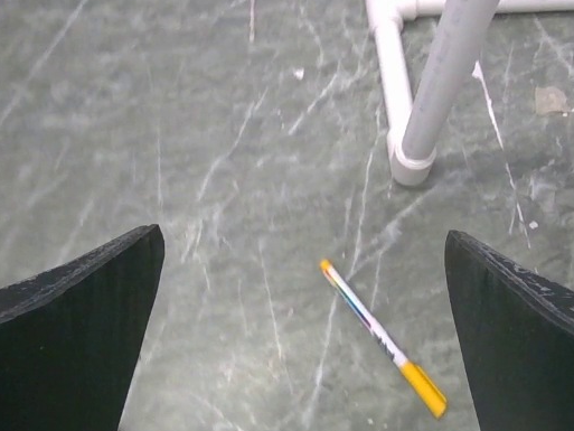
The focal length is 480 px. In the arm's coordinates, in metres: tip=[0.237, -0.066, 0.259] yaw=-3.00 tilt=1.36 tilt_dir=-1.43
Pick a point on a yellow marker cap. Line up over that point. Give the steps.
Yellow marker cap: pixel (424, 389)
Where the gripper would land: (314, 353)
Error right in the image: about 0.081 m
Error up in the image: about -0.026 m
Image right, in the arm's axes = (cos(yaw), sin(yaw)) = (cos(-3.00), sin(-3.00)) = (-0.990, -0.141)
Image up, in the arm's axes = (-sin(yaw), cos(yaw)) = (0.141, -0.990)
Move = error right * image right + error up * image up = 0.081 * (-0.990, -0.141) + (-0.026) * (0.141, -0.990) = (-0.084, 0.014) m
Goal = tip + move = (0.237, -0.066) + (-0.084, 0.014) = (0.153, -0.052) m
Length of the move = sqrt((-0.084)^2 + 0.014^2) = 0.085 m
Lined up before moving (within 0.02 m)? 0.085 >= 0.02, so no
